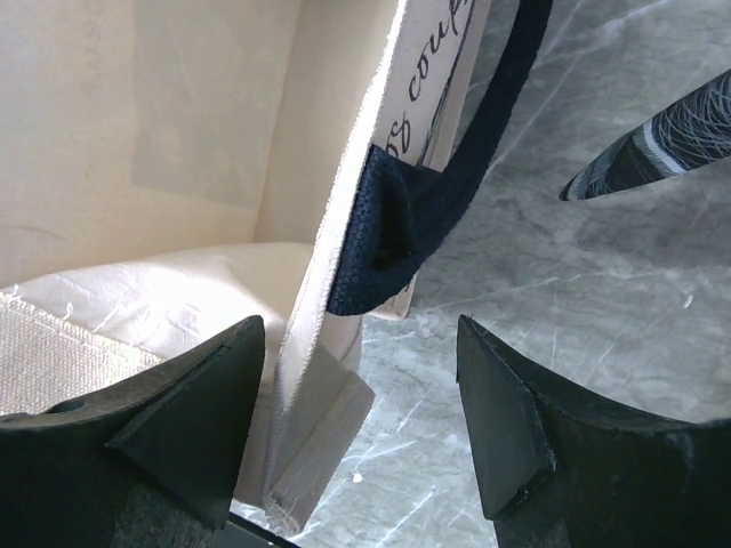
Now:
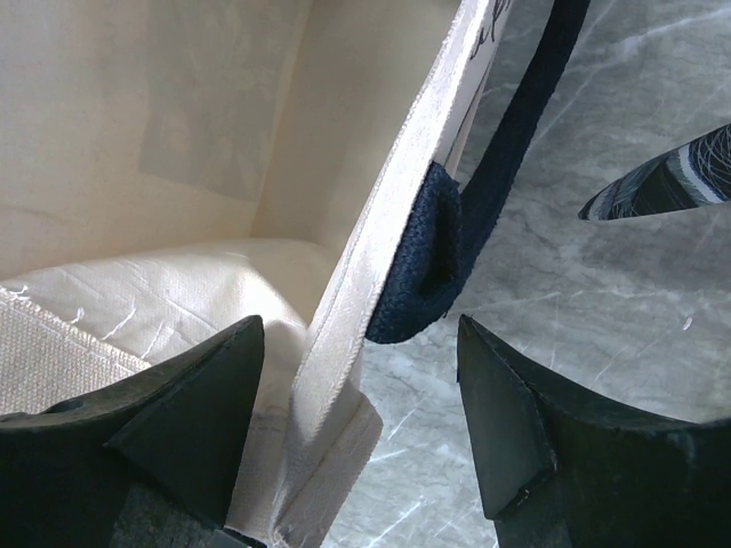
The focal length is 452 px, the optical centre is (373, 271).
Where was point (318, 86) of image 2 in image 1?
[309, 93]
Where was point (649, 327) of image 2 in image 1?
[649, 306]
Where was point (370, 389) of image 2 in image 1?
[377, 383]
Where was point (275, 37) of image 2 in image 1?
[265, 49]
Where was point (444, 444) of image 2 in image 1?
[453, 434]
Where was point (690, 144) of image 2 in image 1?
[653, 118]
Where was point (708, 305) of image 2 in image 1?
[708, 281]
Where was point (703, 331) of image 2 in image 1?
[704, 308]
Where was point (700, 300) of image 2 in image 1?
[700, 277]
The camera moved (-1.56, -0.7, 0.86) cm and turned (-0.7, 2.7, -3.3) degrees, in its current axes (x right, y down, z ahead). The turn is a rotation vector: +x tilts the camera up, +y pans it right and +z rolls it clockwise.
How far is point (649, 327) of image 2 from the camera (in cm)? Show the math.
Same point in image 1: (649, 306)
Lens distortion: small
With the camera's turn undone = (649, 306) rotated by (0.7, -2.7, 3.3) degrees = (618, 314)
Parallax in x = 618 - 649 = -31 px
Pixels from centre = 618 - 373 = 245 px
Depth = (focal length · move right - pixels from centre · move ahead) / parallax = (452 · (-1.56) - 245 · 0.86) / (-31) = (-705.12 - 210.7) / (-31) = -915.82 / (-31) = 29.5 cm
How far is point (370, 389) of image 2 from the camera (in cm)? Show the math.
Same point in image 1: (377, 383)
Lens distortion: small
With the camera's turn undone = (377, 383) rotated by (0.7, -2.7, 3.3) degrees = (349, 377)
Parallax in x = 349 - 370 = -21 px
Pixels from centre = 349 - 373 = -24 px
Depth = (focal length · move right - pixels from centre · move ahead) / parallax = (452 · (-1.56) - (-24) · 0.86) / (-21) = (-705.12 - (-20.64)) / (-21) = -684.48 / (-21) = 32.6 cm
